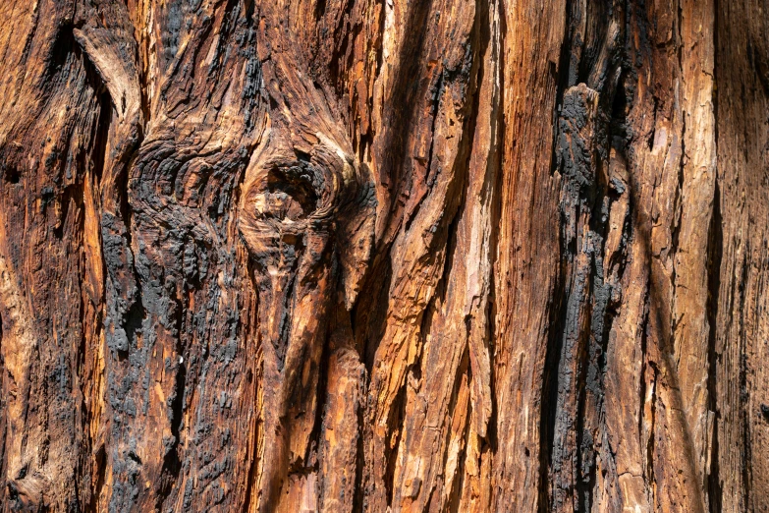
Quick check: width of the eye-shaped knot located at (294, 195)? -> 140 mm.
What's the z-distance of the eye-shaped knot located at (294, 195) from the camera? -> 1012 mm.
